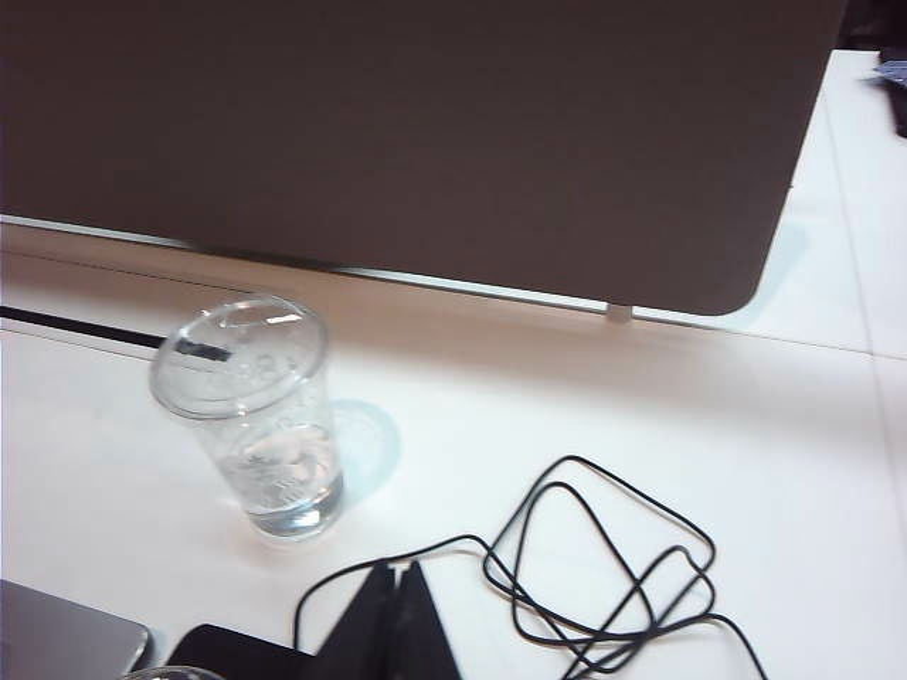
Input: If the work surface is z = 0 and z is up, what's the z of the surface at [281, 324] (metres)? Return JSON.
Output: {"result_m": 0.148}
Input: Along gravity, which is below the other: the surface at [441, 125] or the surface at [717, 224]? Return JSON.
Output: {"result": "surface at [717, 224]"}
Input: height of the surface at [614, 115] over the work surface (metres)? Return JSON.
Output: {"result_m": 0.198}
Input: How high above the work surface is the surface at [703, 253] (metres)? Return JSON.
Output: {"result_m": 0.093}
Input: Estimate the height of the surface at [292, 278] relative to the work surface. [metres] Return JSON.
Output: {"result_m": 0.000}
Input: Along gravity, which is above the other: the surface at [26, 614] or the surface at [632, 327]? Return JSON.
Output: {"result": "surface at [26, 614]"}
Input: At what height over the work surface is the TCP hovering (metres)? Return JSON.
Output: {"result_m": 0.290}
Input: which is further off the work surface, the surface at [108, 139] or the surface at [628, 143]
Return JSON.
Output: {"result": "surface at [628, 143]"}
